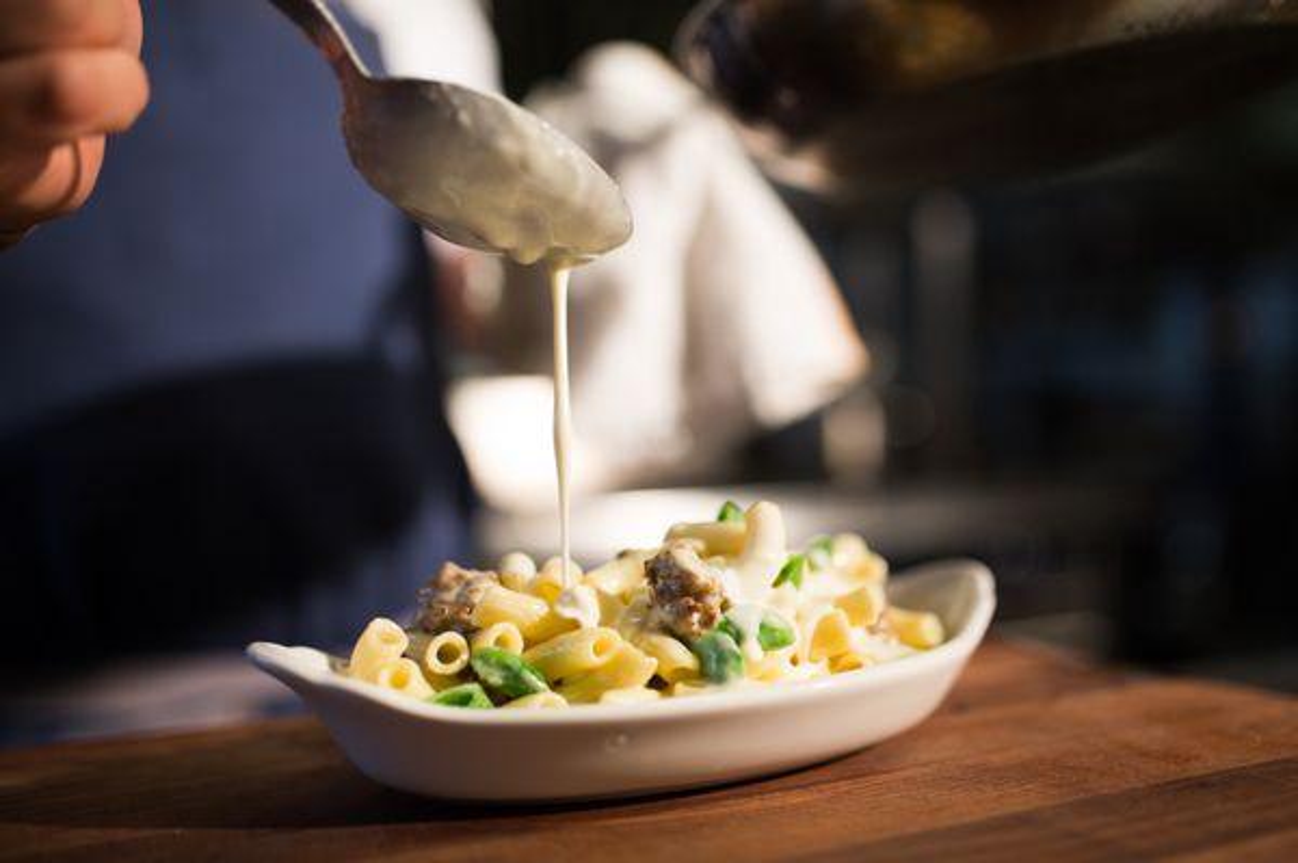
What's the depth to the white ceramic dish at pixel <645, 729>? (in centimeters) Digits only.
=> 51.4
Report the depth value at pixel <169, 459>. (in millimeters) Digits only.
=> 849
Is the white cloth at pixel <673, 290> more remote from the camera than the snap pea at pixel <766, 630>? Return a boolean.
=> true
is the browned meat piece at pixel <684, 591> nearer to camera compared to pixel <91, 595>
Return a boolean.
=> true
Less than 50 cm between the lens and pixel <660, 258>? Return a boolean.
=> false
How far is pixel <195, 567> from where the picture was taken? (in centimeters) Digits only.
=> 86.2
